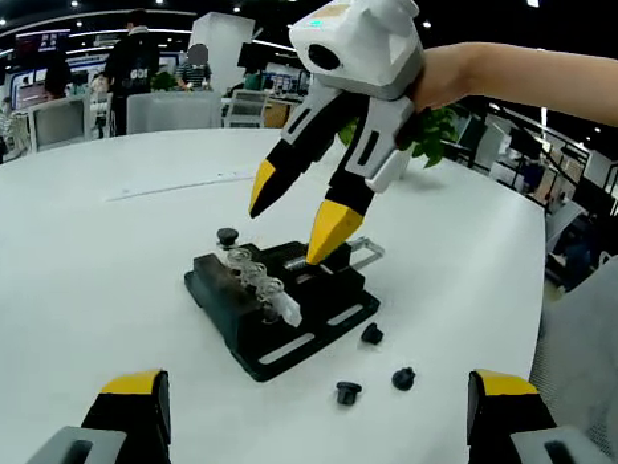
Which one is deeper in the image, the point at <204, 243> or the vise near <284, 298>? The point at <204, 243>
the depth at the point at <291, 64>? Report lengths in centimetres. 548.6 cm
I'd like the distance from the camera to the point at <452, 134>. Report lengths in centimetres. 72.3 cm
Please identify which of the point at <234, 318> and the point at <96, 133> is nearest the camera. The point at <234, 318>
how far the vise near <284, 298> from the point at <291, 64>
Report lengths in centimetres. 654.8 cm
